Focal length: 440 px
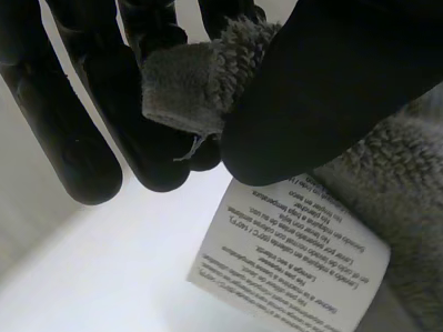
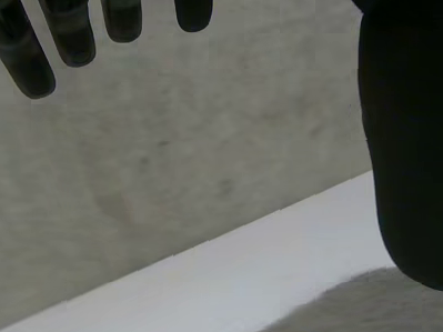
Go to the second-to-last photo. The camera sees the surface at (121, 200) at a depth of 57.9 cm.
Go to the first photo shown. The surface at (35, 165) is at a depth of 59.1 cm.
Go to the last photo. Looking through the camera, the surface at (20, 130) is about 57.9 cm away.
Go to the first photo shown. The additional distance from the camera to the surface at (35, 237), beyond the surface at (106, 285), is 18.2 cm.
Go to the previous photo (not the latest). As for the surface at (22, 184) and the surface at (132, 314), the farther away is the surface at (22, 184).
